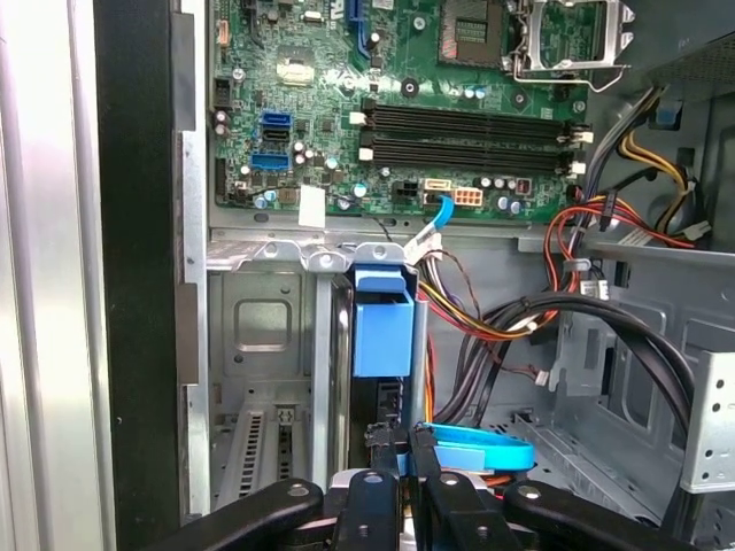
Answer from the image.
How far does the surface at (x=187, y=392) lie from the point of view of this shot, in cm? 14.4 cm, roughly.
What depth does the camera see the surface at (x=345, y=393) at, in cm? It's about 16.9 cm away.
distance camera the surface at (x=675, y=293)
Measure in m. I'd estimate 0.240 m.
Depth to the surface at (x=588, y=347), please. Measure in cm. It's about 29.1 cm away.
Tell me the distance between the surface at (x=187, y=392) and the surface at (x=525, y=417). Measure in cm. They're about 28.2 cm apart.
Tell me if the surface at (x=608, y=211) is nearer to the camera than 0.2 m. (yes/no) No.
